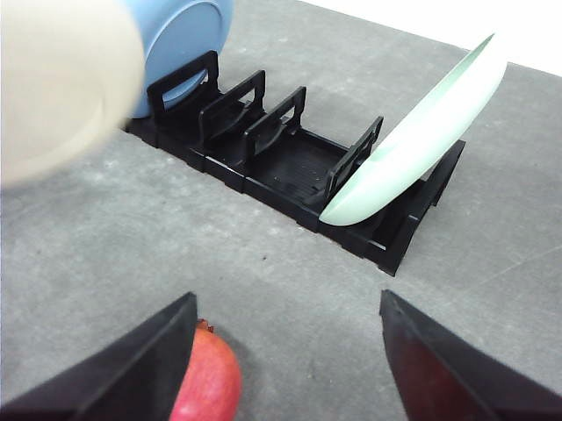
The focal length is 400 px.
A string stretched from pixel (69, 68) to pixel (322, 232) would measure 24.4 centimeters.
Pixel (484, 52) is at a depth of 25.0 centimeters.
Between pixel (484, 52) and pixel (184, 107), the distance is 34.0 centimeters.
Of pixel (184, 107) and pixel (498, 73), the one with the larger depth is pixel (184, 107).
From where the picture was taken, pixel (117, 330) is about 31.5 centimeters away.
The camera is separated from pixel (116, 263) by 35.6 centimeters.
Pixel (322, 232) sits 38.5 centimeters from the camera.
